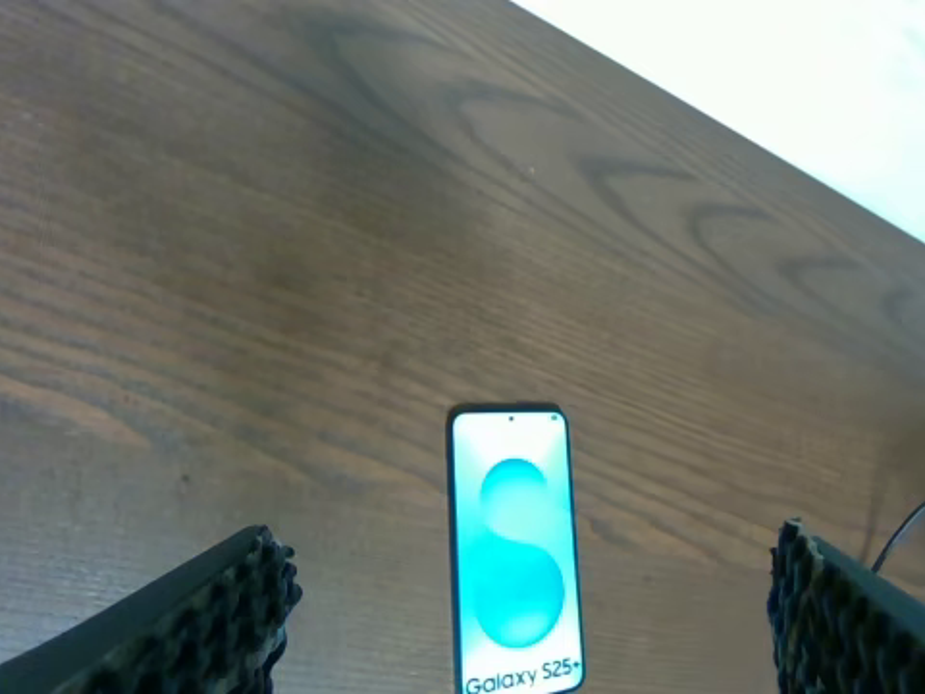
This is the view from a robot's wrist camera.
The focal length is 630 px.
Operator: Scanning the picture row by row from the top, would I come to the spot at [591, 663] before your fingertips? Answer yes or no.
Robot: No.
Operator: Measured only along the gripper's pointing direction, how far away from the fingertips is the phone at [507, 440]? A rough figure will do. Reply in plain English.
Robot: Ignoring sideways offset, the phone at [507, 440] is ahead of the fingertips along the approach axis by 9 inches.
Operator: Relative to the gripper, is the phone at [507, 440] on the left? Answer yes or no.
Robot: yes
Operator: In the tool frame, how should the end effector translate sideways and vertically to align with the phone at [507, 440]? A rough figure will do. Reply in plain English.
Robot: In the tool frame, pointing the fingers straight at the phone at [507, 440] calls for a shift of 1 inch to the left and 5 inches down.
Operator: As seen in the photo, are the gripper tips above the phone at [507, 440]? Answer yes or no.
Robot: No.
